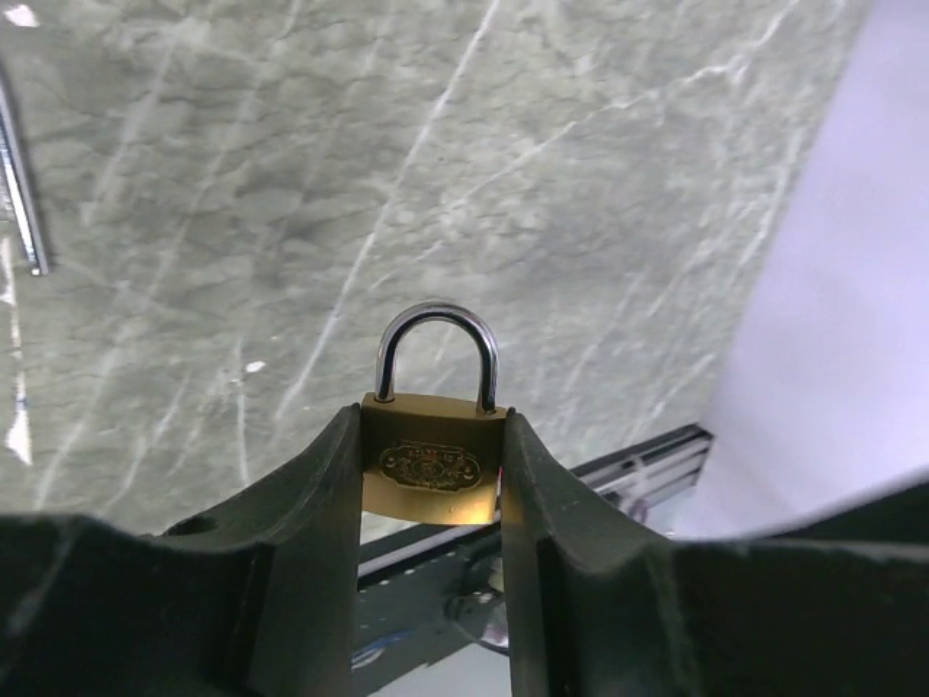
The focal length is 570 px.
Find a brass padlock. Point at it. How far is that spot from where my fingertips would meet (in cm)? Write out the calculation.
Where the fingertips would meet: at (440, 420), depth ~ 14.9 cm
Brass padlock: at (430, 449), depth ~ 14.2 cm
Forward = object depth - fingertip depth = 14.2 - 14.9 = -0.7 cm
Right of the fingertips ~ -0.2 cm
Down from the fingertips ~ 0.7 cm
Total distance = sqrt(forward**2 + right**2 + down**2) = sqrt((-0.7)**2 + (-0.2)**2 + 0.7**2) = 1.0 cm
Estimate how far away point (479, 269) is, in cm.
31.8
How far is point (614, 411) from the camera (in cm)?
49.8
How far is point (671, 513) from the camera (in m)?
0.707
